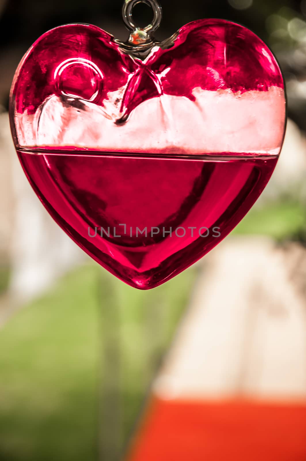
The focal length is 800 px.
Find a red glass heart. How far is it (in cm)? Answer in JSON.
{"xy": [148, 139], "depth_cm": 25.9}
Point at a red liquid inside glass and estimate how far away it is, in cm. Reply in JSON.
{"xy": [147, 206], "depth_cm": 26.3}
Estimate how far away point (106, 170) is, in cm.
25.9
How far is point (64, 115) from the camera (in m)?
0.258
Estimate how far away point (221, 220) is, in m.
0.277
